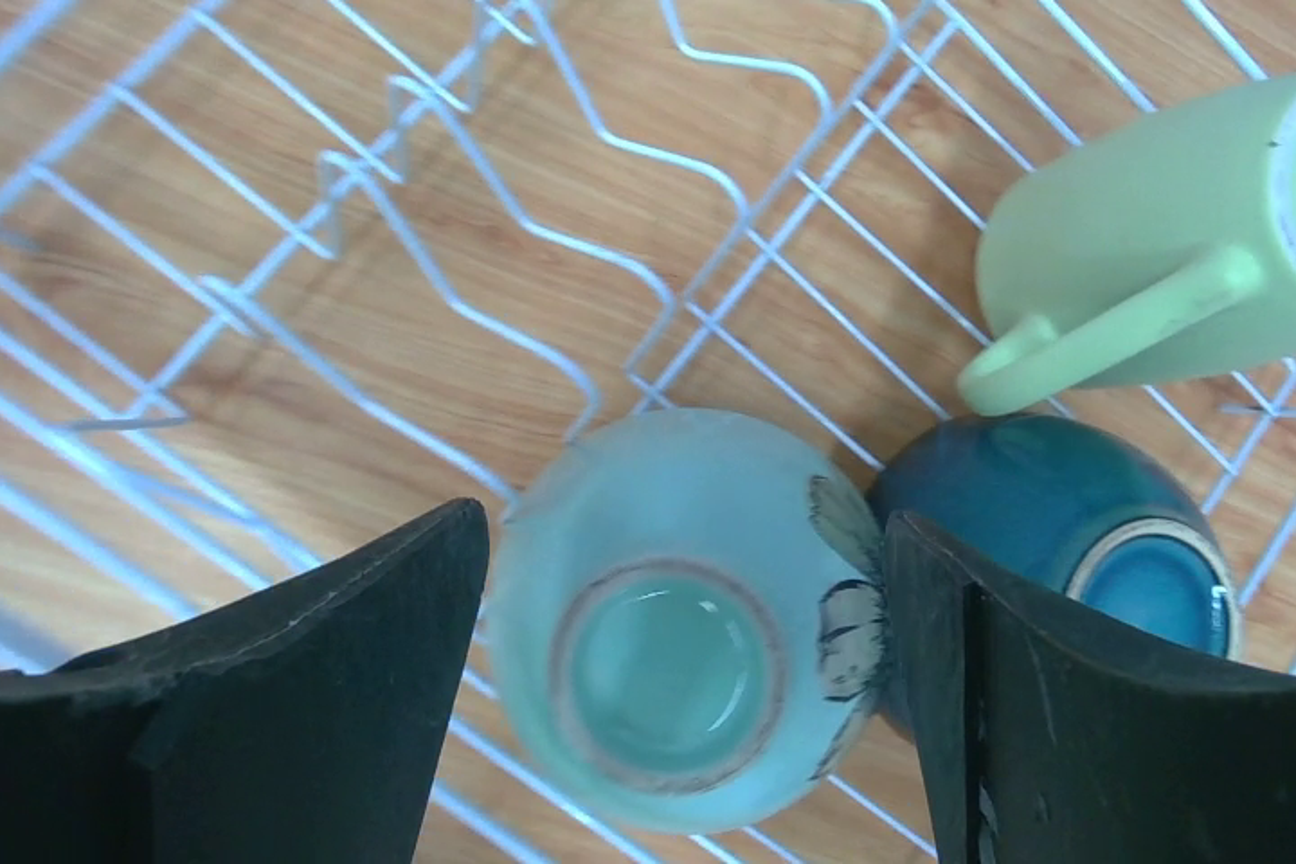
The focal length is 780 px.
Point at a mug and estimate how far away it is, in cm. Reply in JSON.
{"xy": [1232, 233], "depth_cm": 18.2}
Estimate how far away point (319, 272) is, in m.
0.247
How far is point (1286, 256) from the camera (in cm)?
17.6
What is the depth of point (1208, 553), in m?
0.213
